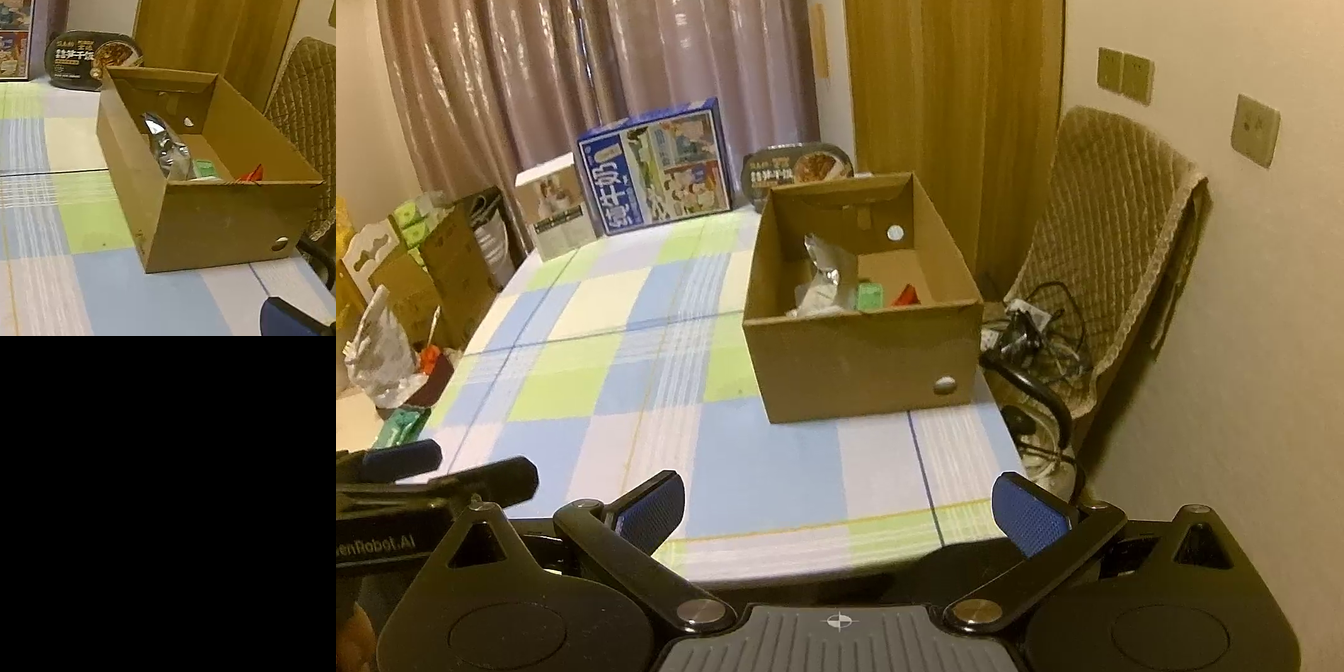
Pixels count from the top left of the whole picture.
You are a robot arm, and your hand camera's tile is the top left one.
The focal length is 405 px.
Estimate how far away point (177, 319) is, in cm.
42.1
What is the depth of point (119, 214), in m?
0.550
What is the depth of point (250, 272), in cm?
49.6
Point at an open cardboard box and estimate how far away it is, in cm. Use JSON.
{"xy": [224, 215], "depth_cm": 43.7}
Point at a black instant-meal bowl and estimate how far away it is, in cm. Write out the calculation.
Pixel: (92, 58)
Edges: (44, 57), (138, 64)
Size in the image = sqrt((138 - 44)**2 + (64 - 57)**2) = 94 px
Real size ~ 20.2 cm
Depth = focal length * real size / size in the image = 405 * 20.2 / 94 = 87.0 cm
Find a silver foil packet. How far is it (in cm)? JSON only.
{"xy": [170, 145], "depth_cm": 54.7}
